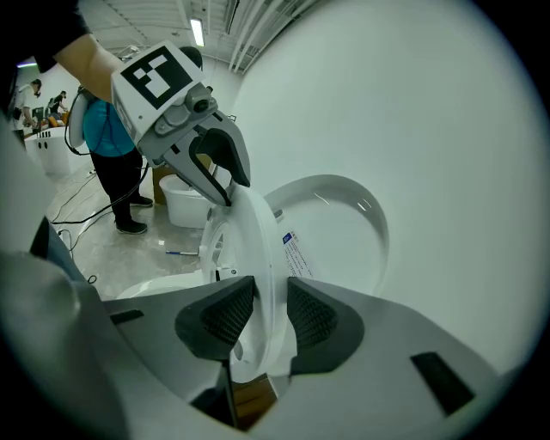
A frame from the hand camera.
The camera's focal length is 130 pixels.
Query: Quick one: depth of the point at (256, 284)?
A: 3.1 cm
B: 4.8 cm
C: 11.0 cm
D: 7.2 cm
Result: C: 11.0 cm
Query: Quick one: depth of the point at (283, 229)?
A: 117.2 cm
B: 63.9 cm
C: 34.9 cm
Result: C: 34.9 cm
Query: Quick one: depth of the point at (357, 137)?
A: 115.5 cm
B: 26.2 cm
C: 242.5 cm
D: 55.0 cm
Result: B: 26.2 cm
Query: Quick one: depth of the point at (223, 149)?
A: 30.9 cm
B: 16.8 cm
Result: B: 16.8 cm
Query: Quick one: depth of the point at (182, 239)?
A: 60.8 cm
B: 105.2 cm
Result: B: 105.2 cm
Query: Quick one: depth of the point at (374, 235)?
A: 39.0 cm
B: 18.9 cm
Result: B: 18.9 cm
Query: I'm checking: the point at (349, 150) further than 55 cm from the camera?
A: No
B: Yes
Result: A: No
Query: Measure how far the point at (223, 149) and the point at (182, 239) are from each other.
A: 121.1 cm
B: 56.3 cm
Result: A: 121.1 cm
